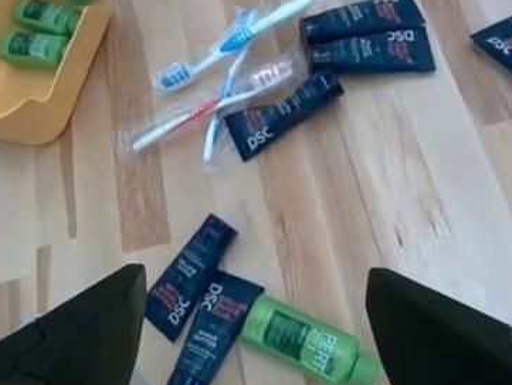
Prompt: With the origin at the cap near (365,372) and x increasing to the right in the image, is the green bottle near (287,333)'s x coordinate negative or positive?
Response: negative

Prompt: Dragging the mouse pointer from the green bottle near (287,333) to the cap near (365,372) in this image, which way would it move, right or left?
Response: right

